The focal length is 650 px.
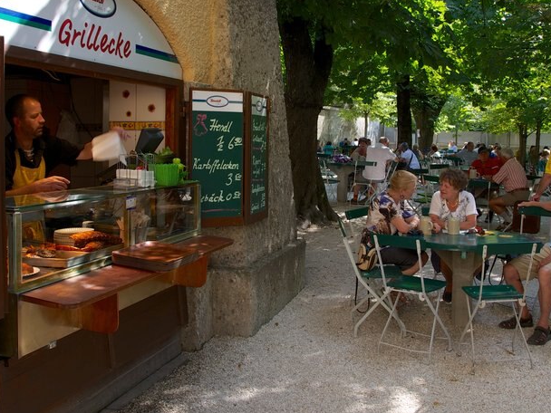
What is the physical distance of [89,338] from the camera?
13.1ft

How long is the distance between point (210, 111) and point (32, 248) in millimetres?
2193

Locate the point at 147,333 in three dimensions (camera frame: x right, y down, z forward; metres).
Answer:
(-0.90, 0.90, 4.61)

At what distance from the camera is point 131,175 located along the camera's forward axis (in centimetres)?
442

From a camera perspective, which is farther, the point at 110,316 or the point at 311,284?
the point at 311,284

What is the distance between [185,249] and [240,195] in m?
1.15

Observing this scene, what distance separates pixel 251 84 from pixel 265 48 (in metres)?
0.51

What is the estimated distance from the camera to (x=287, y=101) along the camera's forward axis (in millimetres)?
9910

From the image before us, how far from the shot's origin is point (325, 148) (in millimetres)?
26686

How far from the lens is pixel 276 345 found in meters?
5.35

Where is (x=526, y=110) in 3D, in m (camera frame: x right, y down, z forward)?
(8.43, -3.21, 21.21)

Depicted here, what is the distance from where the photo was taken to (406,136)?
1873 cm

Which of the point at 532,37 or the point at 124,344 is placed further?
the point at 532,37

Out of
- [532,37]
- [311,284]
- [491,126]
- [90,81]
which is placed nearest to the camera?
[90,81]

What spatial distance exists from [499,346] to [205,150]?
288 cm

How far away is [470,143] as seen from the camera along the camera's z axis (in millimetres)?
20545

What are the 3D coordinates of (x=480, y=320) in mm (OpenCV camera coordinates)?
(1896, 1051, 5879)

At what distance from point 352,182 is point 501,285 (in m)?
10.3

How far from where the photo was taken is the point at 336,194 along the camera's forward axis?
1596cm

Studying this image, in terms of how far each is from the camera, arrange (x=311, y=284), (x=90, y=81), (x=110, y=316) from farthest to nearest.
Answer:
(x=311, y=284), (x=90, y=81), (x=110, y=316)

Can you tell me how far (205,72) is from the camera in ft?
17.5

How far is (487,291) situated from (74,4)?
3.53 m

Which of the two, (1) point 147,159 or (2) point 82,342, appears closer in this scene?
(2) point 82,342
